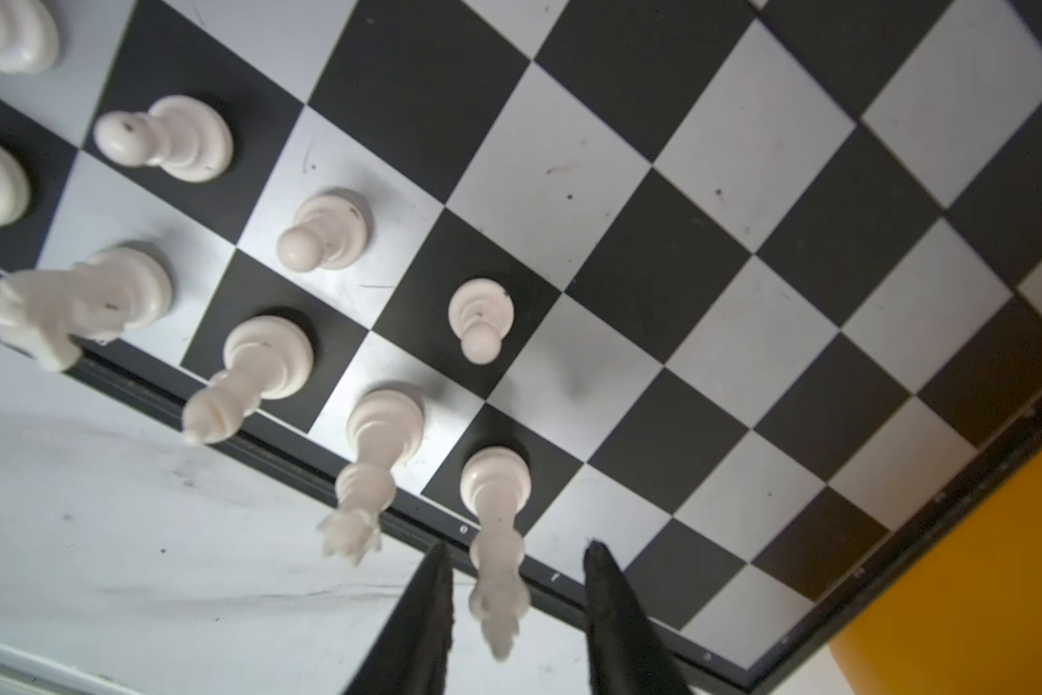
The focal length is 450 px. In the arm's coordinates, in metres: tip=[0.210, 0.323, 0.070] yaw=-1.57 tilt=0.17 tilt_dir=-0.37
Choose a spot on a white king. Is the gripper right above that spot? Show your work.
White king: pixel (492, 489)
Spot straight below the gripper: (508, 545)
Offset right in the image ~ -0.003 m
Offset up in the image ~ -0.001 m
Image right, in the arm's axes = (cos(yaw), sin(yaw)) = (cos(-1.57), sin(-1.57)) = (0.001, -1.000)
Image up, in the arm's axes = (-sin(yaw), cos(yaw)) = (1.000, 0.001)
Move = offset right * image right + offset up * image up = -0.003 * (0.001, -1.000) + (-0.001) * (1.000, 0.001) = (-0.001, 0.003) m
New position = tip + move = (0.210, 0.323) + (-0.001, 0.003) = (0.209, 0.326) m
Distance to move = sqrt((-0.001)**2 + 0.003**2) = 0.003 m
Lined up (within 0.02 m)? 0.003 < 0.02, so yes
